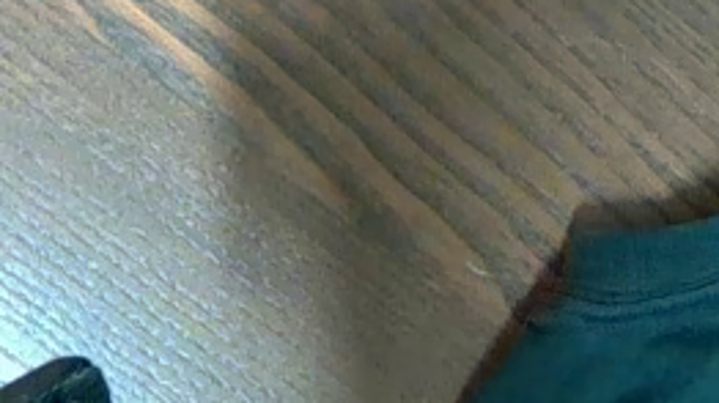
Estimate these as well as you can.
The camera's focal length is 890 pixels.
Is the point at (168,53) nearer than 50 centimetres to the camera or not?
yep
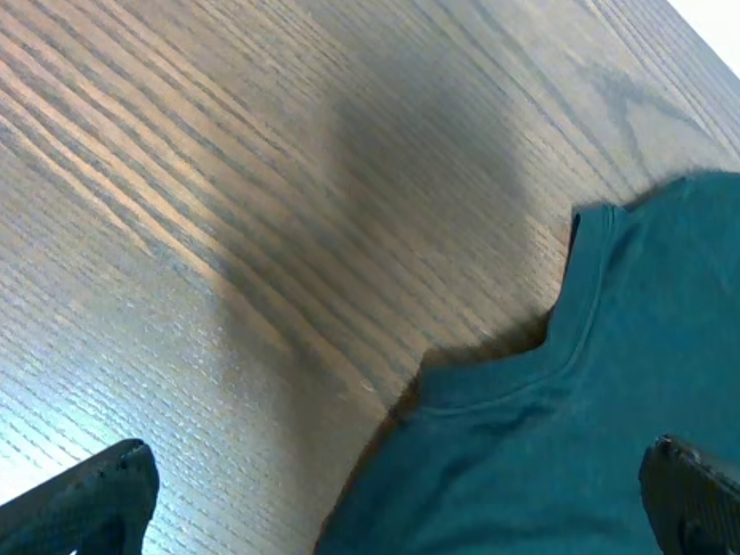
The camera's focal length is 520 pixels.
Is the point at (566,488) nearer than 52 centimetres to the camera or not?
yep
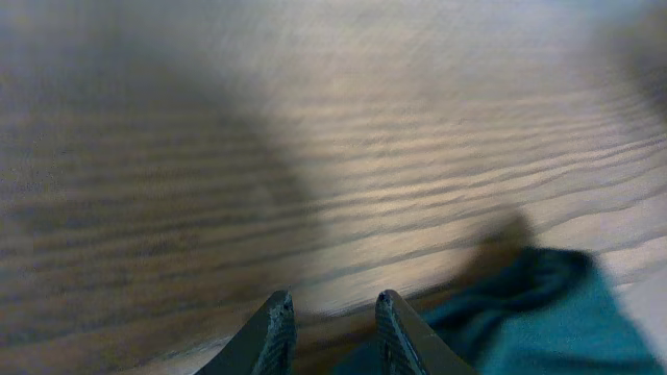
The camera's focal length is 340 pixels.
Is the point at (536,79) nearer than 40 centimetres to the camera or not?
yep
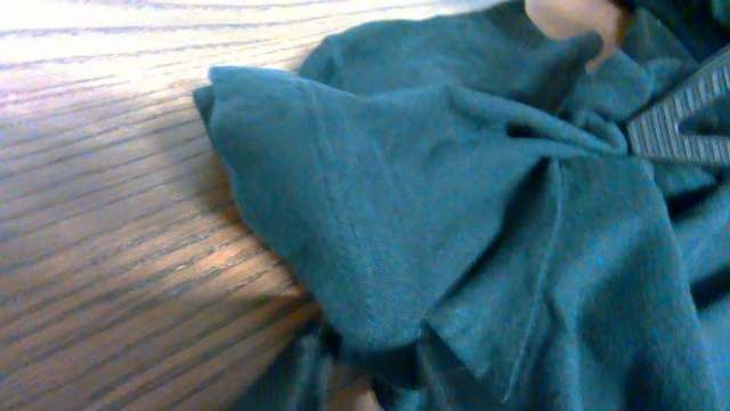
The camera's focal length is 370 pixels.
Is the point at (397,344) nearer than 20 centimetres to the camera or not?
yep
